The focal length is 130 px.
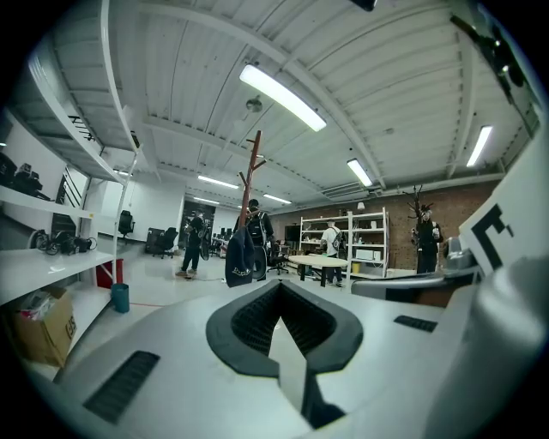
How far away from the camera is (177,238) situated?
416.5cm

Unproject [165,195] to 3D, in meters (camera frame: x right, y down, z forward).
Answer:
(-3.925, -0.838, 3.703)

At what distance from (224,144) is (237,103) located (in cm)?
93.7

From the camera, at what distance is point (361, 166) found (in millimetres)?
2115

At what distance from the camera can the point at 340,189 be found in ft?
12.268

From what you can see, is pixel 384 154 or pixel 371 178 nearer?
pixel 384 154

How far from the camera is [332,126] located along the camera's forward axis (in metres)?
1.735

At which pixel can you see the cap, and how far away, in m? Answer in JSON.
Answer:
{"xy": [240, 256], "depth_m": 0.503}

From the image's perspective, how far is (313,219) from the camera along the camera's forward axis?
4573 millimetres

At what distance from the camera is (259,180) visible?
12.985ft

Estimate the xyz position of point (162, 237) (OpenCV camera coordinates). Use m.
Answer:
(-3.937, 0.667, 3.604)

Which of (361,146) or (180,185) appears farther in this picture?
(180,185)

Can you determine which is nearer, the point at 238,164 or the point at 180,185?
the point at 238,164

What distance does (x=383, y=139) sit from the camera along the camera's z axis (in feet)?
5.558

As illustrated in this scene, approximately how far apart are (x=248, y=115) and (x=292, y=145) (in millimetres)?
1125

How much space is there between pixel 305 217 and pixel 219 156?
143.53 inches

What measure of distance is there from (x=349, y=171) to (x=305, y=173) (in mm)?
1140

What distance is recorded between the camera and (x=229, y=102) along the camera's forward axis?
1453 millimetres
